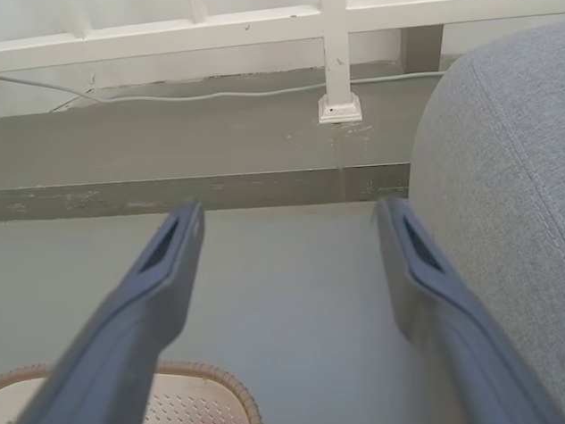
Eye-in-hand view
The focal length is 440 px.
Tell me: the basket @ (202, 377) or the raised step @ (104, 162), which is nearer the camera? The basket
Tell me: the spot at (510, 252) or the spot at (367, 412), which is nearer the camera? The spot at (510, 252)
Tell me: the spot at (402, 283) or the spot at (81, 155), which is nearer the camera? The spot at (402, 283)
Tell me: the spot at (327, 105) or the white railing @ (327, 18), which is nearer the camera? The white railing @ (327, 18)
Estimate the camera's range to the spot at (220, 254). Approx. 0.645 m
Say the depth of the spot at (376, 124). Approx. 0.697 m
